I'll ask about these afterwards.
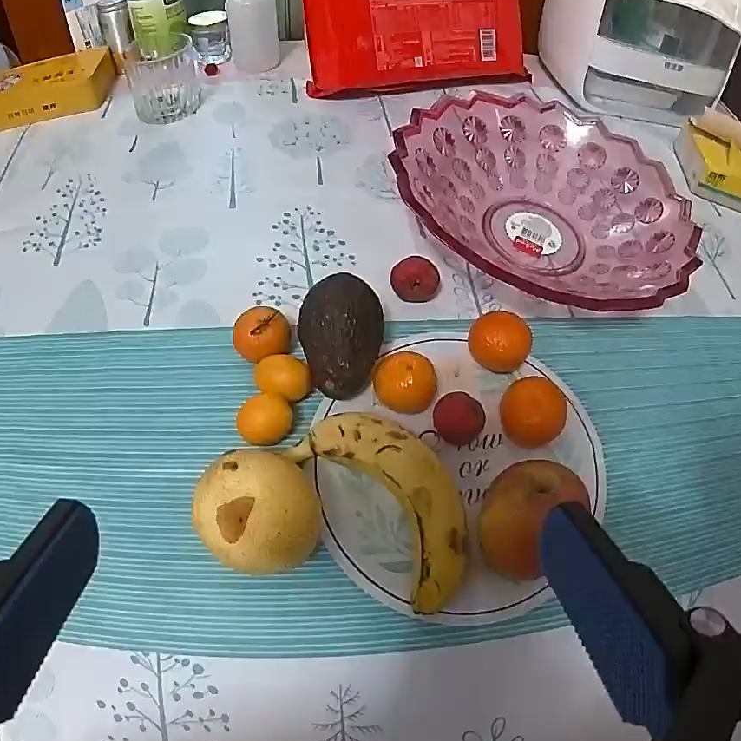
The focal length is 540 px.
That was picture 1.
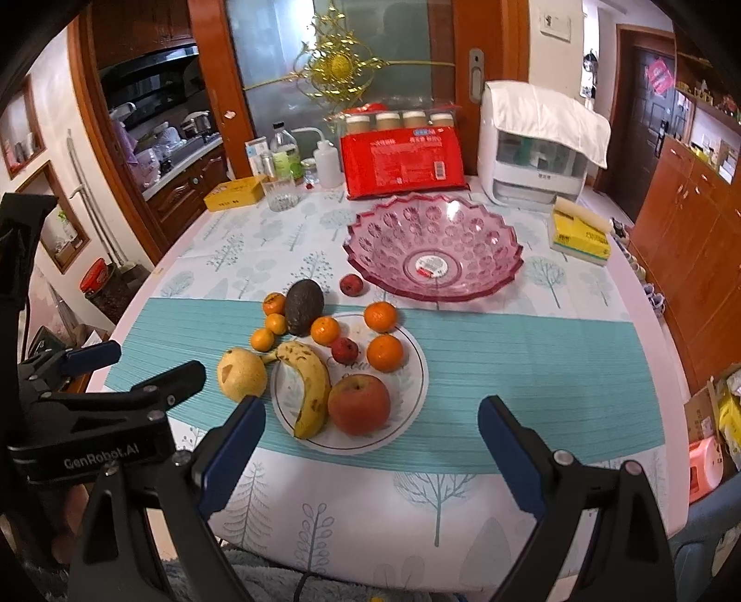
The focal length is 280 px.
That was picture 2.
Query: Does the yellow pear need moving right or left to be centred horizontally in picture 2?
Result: right
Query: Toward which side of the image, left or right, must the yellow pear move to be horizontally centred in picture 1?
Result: right
